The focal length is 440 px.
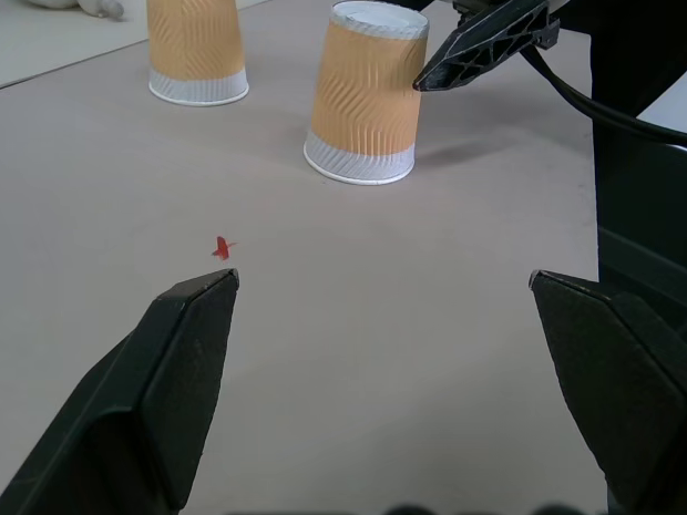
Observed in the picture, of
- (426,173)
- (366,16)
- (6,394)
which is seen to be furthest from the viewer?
(426,173)

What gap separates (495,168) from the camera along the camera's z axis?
29.8cm

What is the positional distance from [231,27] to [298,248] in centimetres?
18.6

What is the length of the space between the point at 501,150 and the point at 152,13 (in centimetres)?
26.1

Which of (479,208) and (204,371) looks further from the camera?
(479,208)

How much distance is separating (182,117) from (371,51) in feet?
0.500

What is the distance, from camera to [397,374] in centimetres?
16.8

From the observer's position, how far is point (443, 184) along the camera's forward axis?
277mm

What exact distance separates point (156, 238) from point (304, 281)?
0.077 metres

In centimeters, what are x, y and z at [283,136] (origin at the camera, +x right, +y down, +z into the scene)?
(-4.1, -8.3, 30.1)

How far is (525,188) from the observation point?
11.17 inches

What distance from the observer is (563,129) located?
0.356m

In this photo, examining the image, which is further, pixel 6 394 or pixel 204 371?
pixel 6 394

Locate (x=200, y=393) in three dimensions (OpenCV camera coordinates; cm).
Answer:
(-2.5, 2.4, 7.7)

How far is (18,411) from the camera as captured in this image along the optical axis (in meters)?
0.144

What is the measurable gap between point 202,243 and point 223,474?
114 millimetres

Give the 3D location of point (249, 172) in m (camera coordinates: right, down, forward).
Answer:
(-0.057, -0.052, 0.266)

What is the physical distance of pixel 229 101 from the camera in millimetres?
328

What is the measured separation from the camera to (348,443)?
145 millimetres

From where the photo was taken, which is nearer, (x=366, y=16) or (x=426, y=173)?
(x=366, y=16)

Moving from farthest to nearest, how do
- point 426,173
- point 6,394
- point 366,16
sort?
point 426,173 → point 366,16 → point 6,394

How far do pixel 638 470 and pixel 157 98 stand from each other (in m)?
0.352

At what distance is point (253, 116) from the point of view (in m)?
0.319
